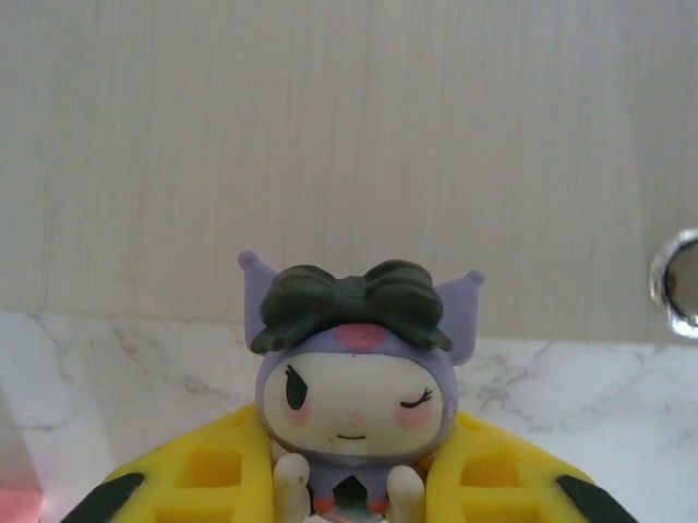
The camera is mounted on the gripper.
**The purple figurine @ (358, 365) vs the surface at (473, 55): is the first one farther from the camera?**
no

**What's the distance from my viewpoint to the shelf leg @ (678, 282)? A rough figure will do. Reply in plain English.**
The shelf leg @ (678, 282) sits about 12cm away.

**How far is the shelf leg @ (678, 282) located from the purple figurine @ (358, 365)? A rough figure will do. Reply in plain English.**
It's about 10cm.

